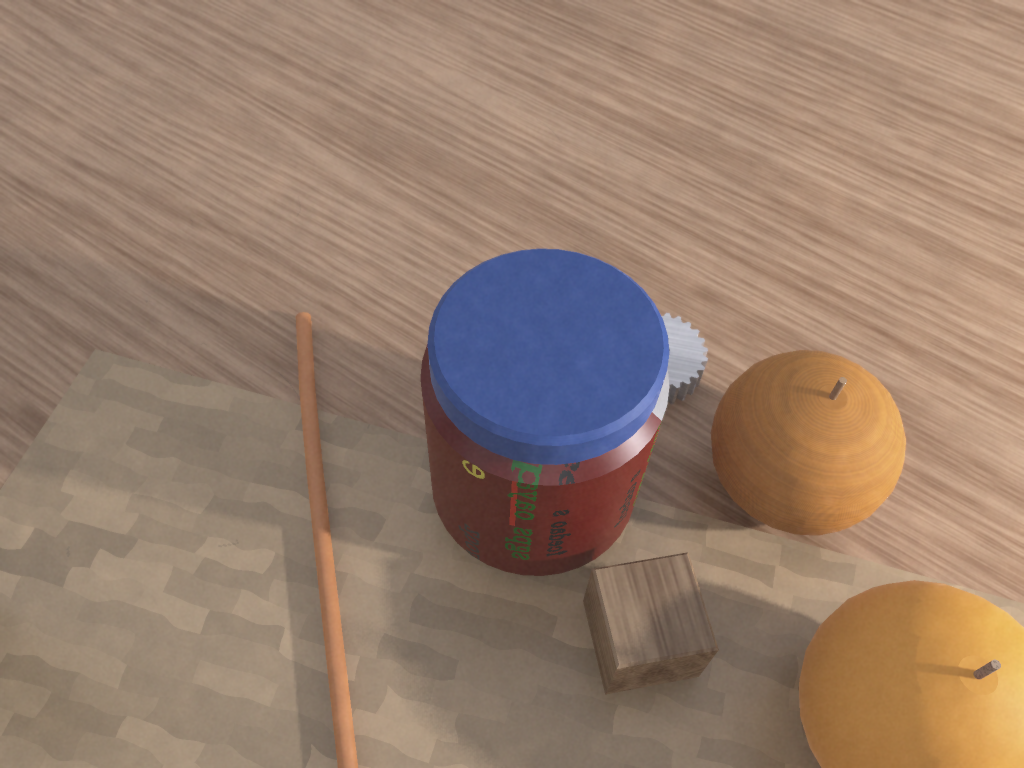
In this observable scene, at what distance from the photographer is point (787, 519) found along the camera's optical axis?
0.307 meters

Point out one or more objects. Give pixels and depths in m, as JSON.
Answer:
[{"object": "block", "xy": [648, 623], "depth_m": 0.285}]

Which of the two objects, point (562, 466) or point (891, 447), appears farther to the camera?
point (891, 447)

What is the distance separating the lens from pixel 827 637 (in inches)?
10.67

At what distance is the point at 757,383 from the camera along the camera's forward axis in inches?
12.24

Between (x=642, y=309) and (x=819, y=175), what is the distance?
220 mm

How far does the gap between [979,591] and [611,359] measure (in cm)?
17.7

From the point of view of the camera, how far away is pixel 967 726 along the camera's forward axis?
23.8cm

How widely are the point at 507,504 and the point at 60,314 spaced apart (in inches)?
9.05

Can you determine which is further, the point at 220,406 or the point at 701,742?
the point at 220,406

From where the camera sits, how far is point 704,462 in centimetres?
35.4

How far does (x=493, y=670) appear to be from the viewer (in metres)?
0.308

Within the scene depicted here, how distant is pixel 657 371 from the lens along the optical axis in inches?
10.18

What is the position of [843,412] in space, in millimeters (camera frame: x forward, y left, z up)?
(296, -109, -9)

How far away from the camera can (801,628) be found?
0.319 metres

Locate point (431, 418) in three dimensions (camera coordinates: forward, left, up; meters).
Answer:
(0.271, 0.024, -0.010)

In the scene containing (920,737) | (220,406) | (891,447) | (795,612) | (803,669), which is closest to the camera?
(920,737)

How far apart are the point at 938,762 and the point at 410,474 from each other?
19.8 cm
